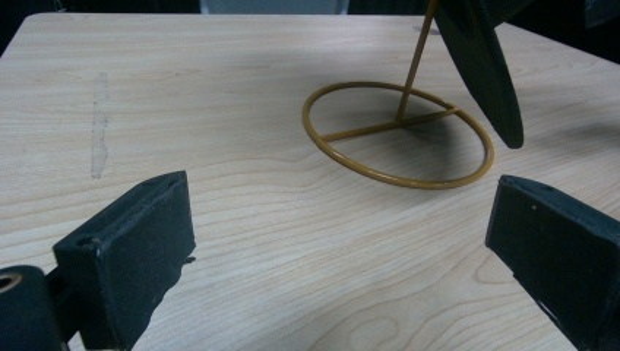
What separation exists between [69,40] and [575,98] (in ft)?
1.895

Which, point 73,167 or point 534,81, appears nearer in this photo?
point 73,167

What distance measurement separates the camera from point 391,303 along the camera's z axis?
147mm

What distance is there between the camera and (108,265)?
5.9 cm

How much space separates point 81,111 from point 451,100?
333 millimetres

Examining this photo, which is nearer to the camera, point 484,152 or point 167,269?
point 167,269

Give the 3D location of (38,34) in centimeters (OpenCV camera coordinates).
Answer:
(-29.3, -15.3, 34.0)

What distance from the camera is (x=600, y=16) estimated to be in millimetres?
271

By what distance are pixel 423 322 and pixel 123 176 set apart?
0.601ft

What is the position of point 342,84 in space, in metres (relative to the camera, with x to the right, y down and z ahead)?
(0.033, -0.092, 0.318)

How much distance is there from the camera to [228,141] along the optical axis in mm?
230

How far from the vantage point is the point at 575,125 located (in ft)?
1.044

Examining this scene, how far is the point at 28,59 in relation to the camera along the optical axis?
0.963 ft

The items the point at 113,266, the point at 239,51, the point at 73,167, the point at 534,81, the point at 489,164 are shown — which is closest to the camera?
the point at 113,266

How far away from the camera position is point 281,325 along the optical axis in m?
0.134

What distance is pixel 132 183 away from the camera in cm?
18.8

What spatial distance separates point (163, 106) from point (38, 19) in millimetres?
264
